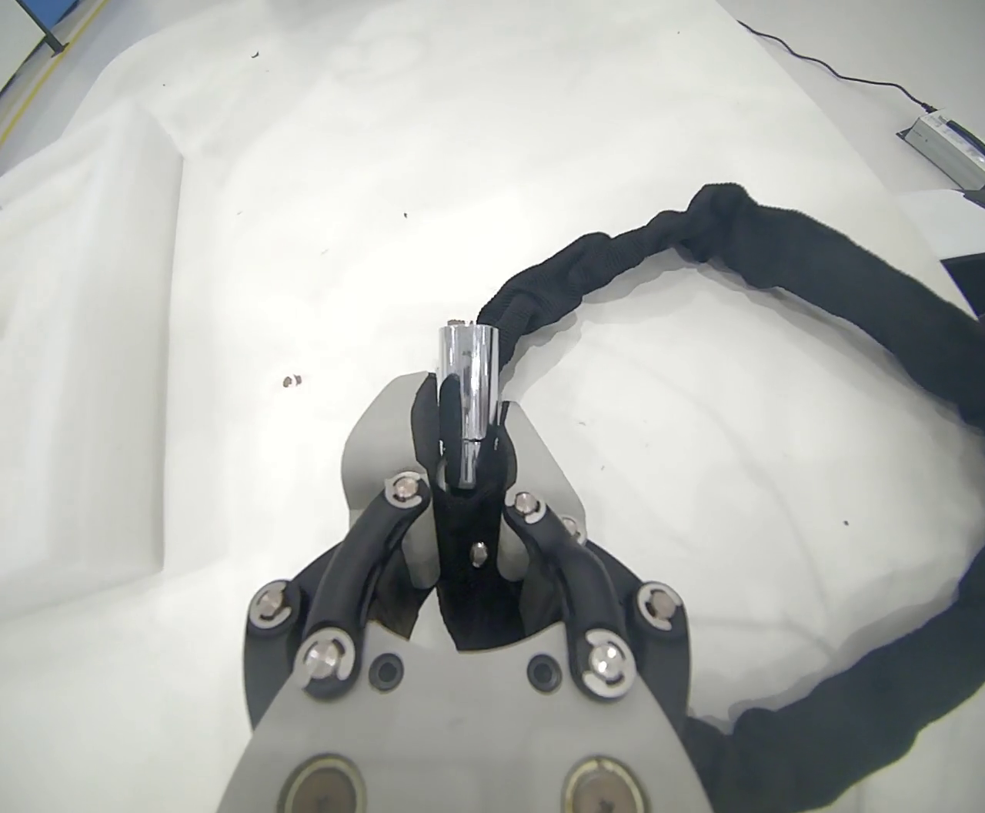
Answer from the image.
The breadth of the chrome cylinder at <466, 348> is about 19 millimetres.
The maximum extent of the chrome cylinder at <466, 348> is roughly 51 millimetres.
Judging by eye, the chrome cylinder at <466, 348> is 119 millimetres from the camera.
